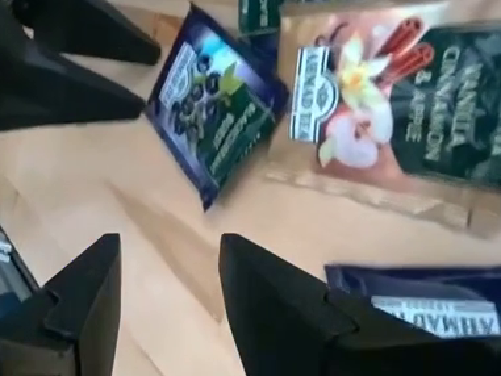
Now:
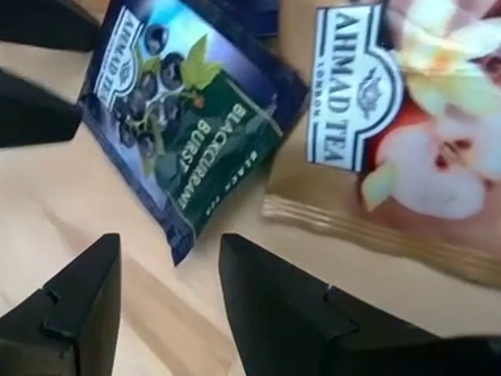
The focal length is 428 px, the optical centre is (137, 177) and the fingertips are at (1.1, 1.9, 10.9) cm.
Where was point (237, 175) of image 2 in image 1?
[247, 149]
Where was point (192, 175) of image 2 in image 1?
[220, 151]
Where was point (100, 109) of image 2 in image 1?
[162, 109]
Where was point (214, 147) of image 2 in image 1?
[236, 132]
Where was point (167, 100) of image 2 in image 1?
[208, 102]
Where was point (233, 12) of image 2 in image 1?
[254, 49]
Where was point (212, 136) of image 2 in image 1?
[234, 124]
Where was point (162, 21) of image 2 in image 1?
[209, 52]
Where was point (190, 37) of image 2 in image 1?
[225, 63]
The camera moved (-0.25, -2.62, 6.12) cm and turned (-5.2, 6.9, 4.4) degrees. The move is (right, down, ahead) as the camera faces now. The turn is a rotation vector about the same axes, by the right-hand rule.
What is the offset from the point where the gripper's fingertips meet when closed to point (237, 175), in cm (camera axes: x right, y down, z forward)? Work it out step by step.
Same point in image 1: (247, 149)
Lens distortion: small
Corrected for the turn = (247, 149) rotated by (5.2, -6.9, -4.4) degrees = (190, 104)
Shift in y = 104 - 175 = -71 px
Pixels from centre = 104 - 177 = -73 px
Depth = (focal length * move down - pixels from centre * move ahead) / shift = (428 * (-2.62) - (-73) * 6.12) / (-71) = (-1121.36 - (-446.76)) / (-71) = -674.6 / (-71) = 9.5 cm
Right of the camera = (x - centre x) * depth / focal length = (237 - 137) * 9.5 / 428 = 2.2 cm
Down from the camera = (y - centre y) * depth / focal length = (175 - 177) * 9.5 / 428 = 0.0 cm
From the fingertips = (right, down, depth) - fingertips = (2.2, 0.0, 9.5) - (1.1, 1.9, 10.9) = (1.1, -1.9, -1.4) cm
Is that point where the fingertips would close? no
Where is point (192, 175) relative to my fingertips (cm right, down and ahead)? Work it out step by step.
Same point in image 1: (220, 151)
Lens distortion: small
Corrected for the turn = (220, 151) rotated by (5.2, -6.9, -4.4) degrees = (164, 108)
Shift in y = 108 - 175 = -67 px
Pixels from centre = 108 - 177 = -69 px
Depth = (focal length * move down - pixels from centre * move ahead) / shift = (428 * (-2.62) - (-69) * 6.12) / (-67) = (-1121.36 - (-422.28)) / (-67) = -699.08 / (-67) = 10.4 cm
Right of the camera = (x - centre x) * depth / focal length = (192 - 137) * 10.4 / 428 = 1.3 cm
Down from the camera = (y - centre y) * depth / focal length = (175 - 177) * 10.4 / 428 = 0.0 cm
From the fingertips = (right, down, depth) - fingertips = (1.3, 0.0, 10.4) - (1.1, 1.9, 10.9) = (0.2, -1.9, -0.5) cm
Is that point where the fingertips would close? no
